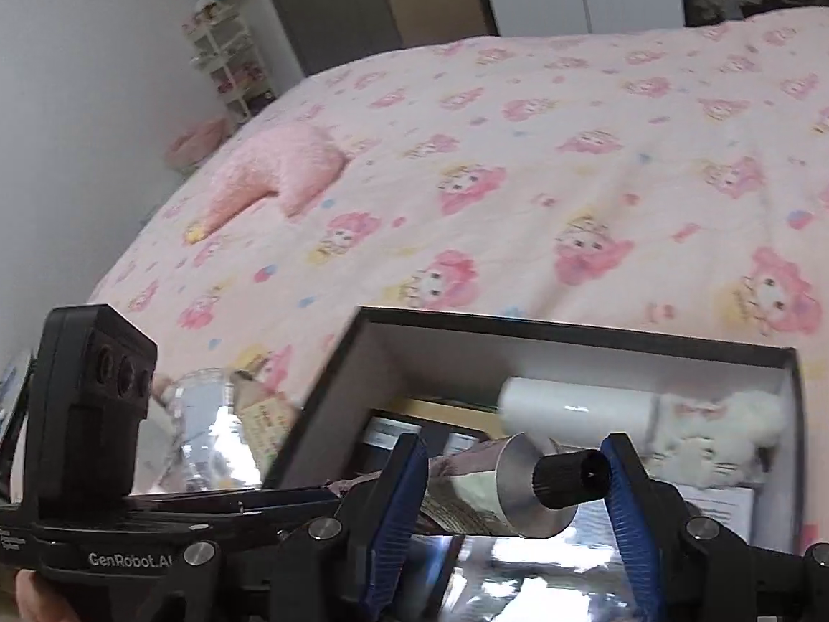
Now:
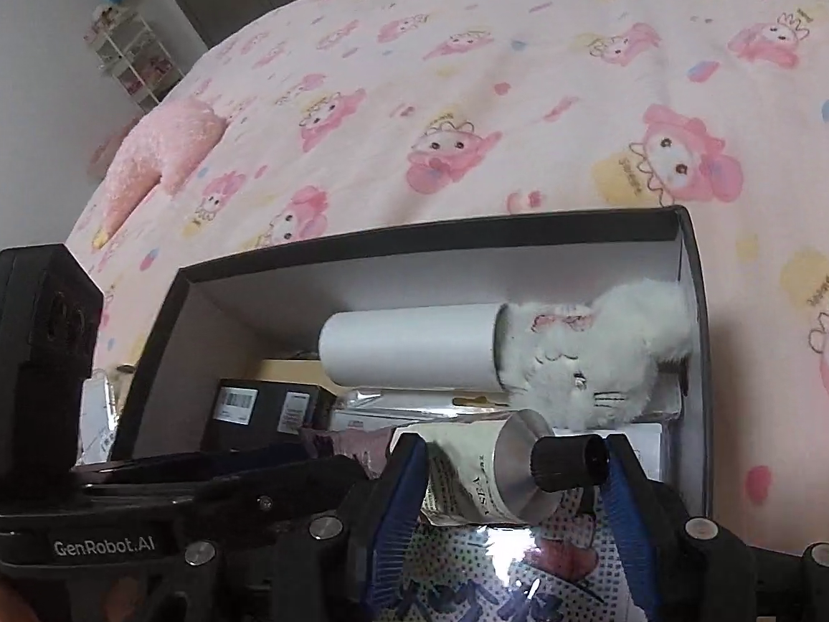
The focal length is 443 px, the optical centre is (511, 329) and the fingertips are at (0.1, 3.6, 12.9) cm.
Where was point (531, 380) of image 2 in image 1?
[672, 450]
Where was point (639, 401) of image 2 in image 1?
[742, 472]
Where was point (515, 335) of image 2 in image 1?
[664, 417]
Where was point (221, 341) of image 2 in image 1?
[380, 378]
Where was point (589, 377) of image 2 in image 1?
[717, 452]
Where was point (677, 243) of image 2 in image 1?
[784, 371]
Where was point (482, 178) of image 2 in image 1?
[621, 282]
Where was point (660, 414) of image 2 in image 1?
[753, 482]
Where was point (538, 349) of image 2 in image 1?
[682, 429]
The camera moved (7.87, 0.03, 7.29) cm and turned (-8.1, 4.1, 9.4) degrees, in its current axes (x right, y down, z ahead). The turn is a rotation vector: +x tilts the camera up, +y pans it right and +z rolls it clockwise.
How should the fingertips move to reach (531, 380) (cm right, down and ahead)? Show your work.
In image 1: (672, 450)
Lens distortion: too large to triangulate
Depth ≈ 18.7 cm
Right of the camera = (x - centre x) * depth / focal length = (531 - 511) * 18.7 / 443 = 0.8 cm
Down from the camera = (y - centre y) * depth / focal length = (380 - 329) * 18.7 / 443 = 2.2 cm
Offset = (right, down, depth) - fingertips = (0.8, 2.2, 18.7) - (0.1, 3.6, 12.9) = (0.7, -1.4, 5.8) cm
Is that point where the fingertips would close? no
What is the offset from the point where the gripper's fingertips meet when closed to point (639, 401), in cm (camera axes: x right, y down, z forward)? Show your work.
In image 1: (742, 472)
Lens distortion: too large to triangulate
Depth ≈ 17.2 cm
Right of the camera ≈ 5.1 cm
Down from the camera ≈ 2.9 cm
Offset = (right, down, depth) - fingertips = (5.1, 2.9, 17.2) - (0.1, 3.6, 12.9) = (5.0, -0.7, 4.3) cm
Is that point where the fingertips would close? no
